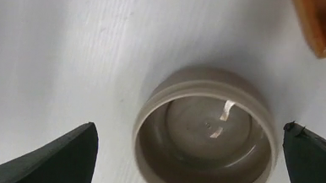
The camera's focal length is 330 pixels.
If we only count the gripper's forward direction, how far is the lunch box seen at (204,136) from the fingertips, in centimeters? roughly 7 cm
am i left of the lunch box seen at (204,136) yes
